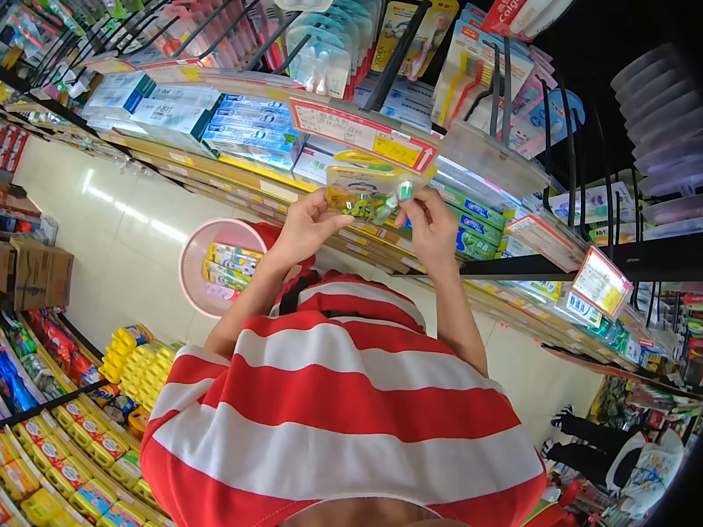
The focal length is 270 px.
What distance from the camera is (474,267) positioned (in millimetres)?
542

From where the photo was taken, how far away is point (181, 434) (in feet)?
0.44

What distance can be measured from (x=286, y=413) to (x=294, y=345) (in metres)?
0.08

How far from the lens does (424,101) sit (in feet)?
1.54

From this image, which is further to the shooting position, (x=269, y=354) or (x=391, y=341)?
(x=391, y=341)

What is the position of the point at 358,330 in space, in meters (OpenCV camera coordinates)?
(0.009, 0.078, 0.310)

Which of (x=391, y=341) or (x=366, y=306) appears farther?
(x=366, y=306)

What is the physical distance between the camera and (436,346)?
1.003 ft

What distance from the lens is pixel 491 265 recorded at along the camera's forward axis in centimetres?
51.3

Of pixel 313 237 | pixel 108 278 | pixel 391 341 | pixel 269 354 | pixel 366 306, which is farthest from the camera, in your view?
pixel 108 278

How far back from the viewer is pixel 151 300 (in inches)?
62.26

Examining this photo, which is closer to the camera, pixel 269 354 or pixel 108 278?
pixel 269 354

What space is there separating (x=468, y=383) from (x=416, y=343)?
80 mm

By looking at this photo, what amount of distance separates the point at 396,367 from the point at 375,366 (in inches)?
0.86

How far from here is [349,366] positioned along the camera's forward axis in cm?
22.7

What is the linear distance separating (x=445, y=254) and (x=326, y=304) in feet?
0.63

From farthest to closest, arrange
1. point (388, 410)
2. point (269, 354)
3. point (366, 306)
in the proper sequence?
point (366, 306), point (269, 354), point (388, 410)

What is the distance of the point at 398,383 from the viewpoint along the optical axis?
0.766 feet

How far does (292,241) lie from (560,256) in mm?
306

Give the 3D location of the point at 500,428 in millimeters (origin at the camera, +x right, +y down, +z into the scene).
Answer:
(141, 148, 186)

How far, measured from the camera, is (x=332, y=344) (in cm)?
24.6

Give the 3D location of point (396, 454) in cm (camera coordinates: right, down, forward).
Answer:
(3.6, 13.6, 15.6)

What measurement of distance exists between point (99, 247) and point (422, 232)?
213.8cm
